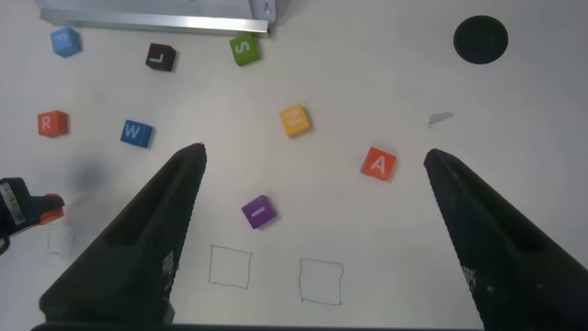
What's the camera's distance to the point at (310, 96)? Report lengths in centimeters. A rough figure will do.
I'd say 37 cm.
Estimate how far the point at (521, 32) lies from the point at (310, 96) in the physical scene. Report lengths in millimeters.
That's roughly 253 mm.
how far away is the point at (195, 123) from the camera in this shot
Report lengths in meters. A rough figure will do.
That's 0.38 m.
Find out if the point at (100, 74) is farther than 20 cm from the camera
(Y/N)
Y
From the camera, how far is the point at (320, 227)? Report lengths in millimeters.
I'd say 351 mm.
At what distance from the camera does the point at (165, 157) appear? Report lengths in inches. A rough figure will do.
Roughly 15 in from the viewpoint.
